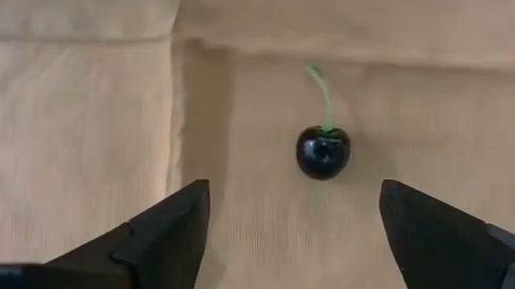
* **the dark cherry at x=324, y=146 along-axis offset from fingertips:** 42 mm
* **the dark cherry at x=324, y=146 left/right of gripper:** Right
